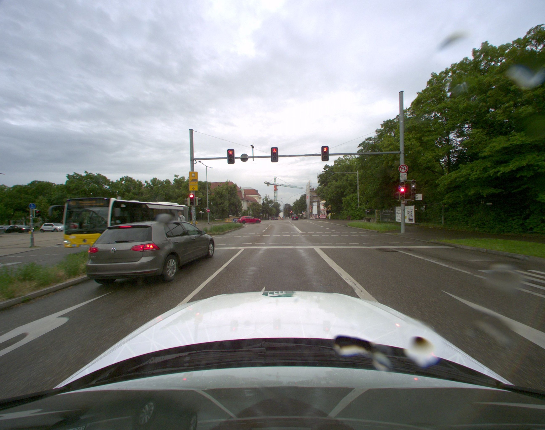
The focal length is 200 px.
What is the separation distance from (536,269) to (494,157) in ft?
35.6

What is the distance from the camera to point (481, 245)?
8.47 metres

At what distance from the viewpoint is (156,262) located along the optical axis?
14.4 ft

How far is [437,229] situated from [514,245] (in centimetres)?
746

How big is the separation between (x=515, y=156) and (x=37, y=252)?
88.4 feet

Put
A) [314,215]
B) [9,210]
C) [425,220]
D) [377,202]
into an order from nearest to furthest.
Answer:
1. [425,220]
2. [377,202]
3. [9,210]
4. [314,215]

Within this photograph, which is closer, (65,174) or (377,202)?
(377,202)

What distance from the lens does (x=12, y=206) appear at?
4623cm

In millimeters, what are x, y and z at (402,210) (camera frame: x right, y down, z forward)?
(13788, -343, 22293)

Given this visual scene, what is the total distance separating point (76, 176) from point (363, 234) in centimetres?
6566

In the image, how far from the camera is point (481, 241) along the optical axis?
30.4 feet

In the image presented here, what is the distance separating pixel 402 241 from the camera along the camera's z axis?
10.8m

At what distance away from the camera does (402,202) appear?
22029 millimetres

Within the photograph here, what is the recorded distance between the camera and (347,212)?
41.1 m

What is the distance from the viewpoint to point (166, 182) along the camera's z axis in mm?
59111

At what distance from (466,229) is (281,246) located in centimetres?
1374

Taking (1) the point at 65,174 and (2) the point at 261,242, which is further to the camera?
(1) the point at 65,174

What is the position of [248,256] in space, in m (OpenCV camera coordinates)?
(-1.02, 1.52, 7.39)

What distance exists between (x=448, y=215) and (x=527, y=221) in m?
5.37

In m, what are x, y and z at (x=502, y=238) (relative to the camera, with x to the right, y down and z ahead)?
(10.98, 1.18, 9.91)

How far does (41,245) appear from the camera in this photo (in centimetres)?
1626

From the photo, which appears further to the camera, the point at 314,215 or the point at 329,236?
the point at 314,215

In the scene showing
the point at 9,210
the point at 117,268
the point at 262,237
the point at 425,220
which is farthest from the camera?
the point at 9,210
